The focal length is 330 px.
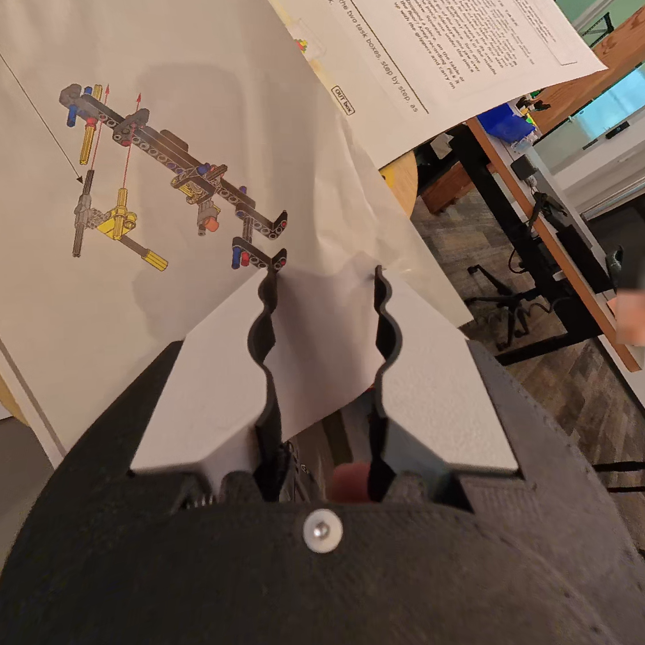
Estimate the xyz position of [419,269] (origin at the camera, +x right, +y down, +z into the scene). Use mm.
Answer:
(43, -25, 145)

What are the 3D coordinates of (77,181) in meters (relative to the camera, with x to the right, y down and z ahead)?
(-0.113, -0.066, 0.151)

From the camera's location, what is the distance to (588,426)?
8.597 ft

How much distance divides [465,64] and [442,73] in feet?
0.059

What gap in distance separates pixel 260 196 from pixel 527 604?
151 millimetres

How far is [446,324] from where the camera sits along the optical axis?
3.87 inches

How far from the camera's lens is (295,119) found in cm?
14.6

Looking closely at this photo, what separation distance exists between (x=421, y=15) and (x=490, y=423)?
0.211 metres

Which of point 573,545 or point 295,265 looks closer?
point 573,545

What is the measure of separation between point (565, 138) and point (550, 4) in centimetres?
373.0

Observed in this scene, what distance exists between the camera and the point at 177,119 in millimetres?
149

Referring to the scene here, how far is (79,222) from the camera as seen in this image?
15.1 cm

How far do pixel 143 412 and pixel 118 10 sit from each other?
192mm

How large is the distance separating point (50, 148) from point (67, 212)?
3.2cm

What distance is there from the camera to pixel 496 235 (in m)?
3.215

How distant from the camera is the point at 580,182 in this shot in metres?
2.844

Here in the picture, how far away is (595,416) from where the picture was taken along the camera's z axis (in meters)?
2.809

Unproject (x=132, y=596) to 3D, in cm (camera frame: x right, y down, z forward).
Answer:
(-2.5, 3.5, 4.6)

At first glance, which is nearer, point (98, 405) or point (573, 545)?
point (573, 545)

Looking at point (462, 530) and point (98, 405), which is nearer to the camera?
point (462, 530)

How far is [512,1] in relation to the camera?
0.195 metres
